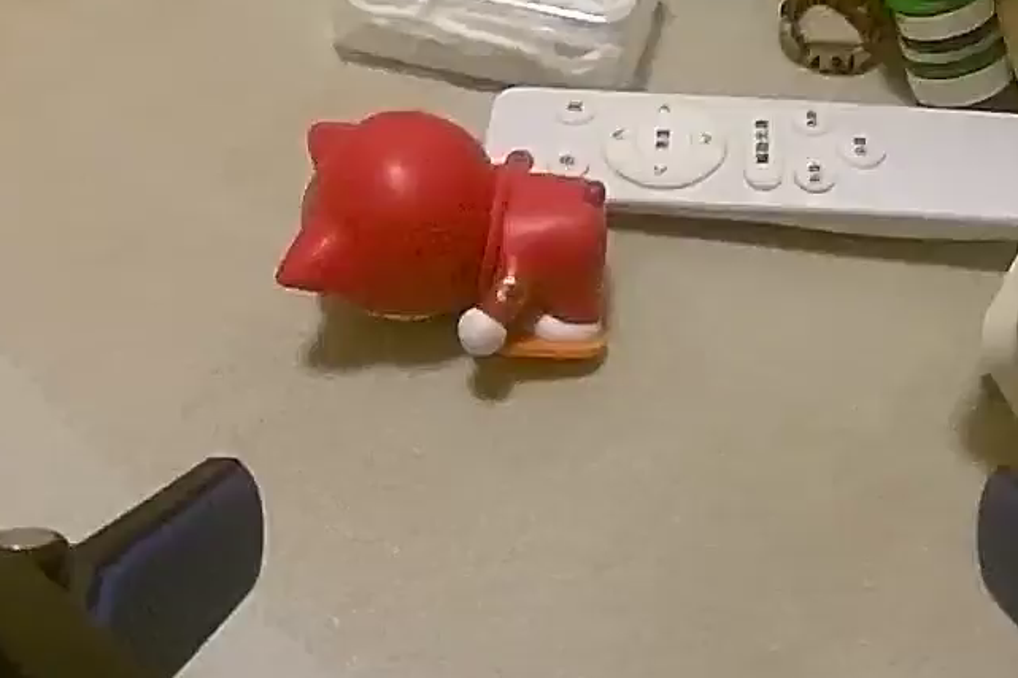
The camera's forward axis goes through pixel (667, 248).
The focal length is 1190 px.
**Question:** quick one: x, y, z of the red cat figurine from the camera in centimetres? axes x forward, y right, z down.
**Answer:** 23.5, -4.2, 0.8

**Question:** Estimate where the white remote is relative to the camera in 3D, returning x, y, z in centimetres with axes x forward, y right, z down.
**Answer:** 28.5, 1.7, -0.7

